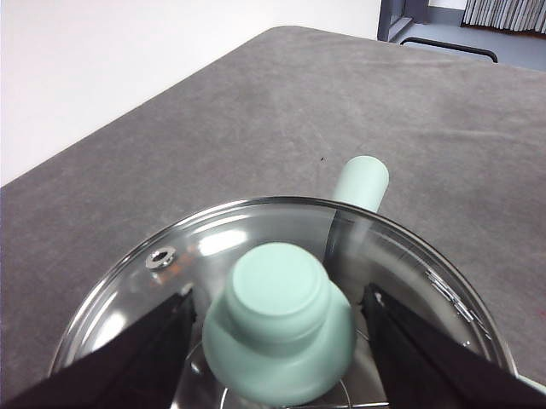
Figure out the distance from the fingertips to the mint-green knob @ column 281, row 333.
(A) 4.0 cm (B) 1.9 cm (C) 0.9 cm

B

